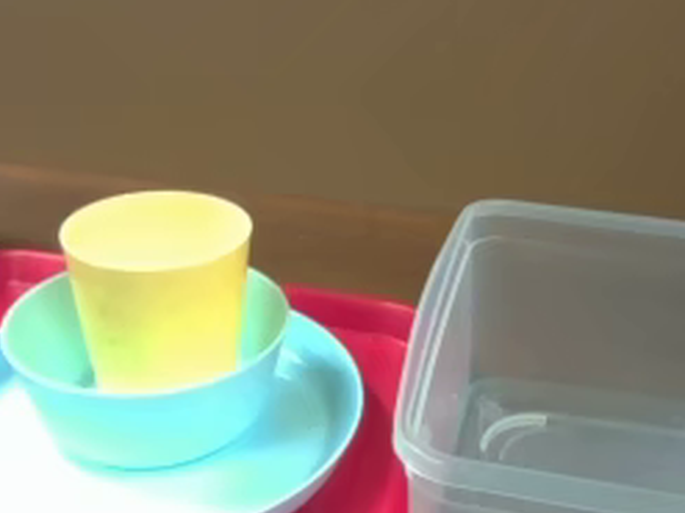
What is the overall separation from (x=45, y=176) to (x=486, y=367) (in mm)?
392

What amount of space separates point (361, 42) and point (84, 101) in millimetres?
208

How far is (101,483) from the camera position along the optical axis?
36.8cm

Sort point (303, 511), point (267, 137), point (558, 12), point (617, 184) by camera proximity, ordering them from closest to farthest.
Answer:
point (303, 511)
point (558, 12)
point (617, 184)
point (267, 137)

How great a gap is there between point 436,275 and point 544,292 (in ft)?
0.269

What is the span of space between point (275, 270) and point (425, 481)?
0.317 metres

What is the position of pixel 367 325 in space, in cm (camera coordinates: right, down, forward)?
(1.5, 3.7, 47.9)

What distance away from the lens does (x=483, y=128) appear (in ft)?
1.943

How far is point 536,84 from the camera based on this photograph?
571 mm

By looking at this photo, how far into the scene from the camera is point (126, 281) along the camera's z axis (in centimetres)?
34.6

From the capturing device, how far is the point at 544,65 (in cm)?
56.4

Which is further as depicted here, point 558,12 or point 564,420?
point 558,12

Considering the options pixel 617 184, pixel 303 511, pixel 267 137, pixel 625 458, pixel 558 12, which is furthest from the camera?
pixel 267 137

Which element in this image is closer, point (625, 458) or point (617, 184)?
point (625, 458)

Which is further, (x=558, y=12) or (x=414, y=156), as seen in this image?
(x=414, y=156)

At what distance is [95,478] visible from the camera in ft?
1.217

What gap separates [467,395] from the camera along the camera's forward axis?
0.408m

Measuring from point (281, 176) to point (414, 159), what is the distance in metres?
0.097

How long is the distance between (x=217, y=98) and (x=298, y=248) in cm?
13.2

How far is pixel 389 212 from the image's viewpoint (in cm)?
62.5

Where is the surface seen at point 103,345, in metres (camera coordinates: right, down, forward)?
(-0.093, 0.035, 0.369)

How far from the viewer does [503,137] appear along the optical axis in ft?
1.938

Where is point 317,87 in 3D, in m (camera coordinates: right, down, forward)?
(-0.015, -0.114, 0.608)
